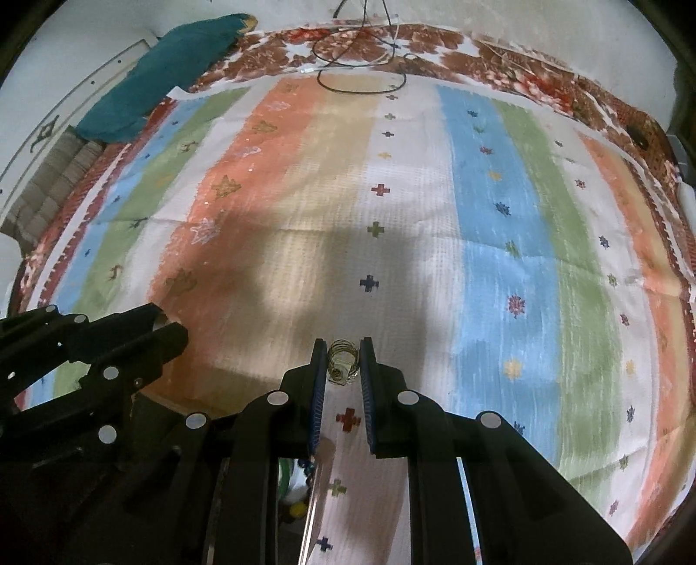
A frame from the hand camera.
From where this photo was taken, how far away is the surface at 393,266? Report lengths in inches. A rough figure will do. 9 inches.
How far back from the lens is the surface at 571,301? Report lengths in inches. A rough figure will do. 8 inches.
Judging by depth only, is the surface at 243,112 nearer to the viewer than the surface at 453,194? No.
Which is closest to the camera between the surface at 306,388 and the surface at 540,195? The surface at 306,388.
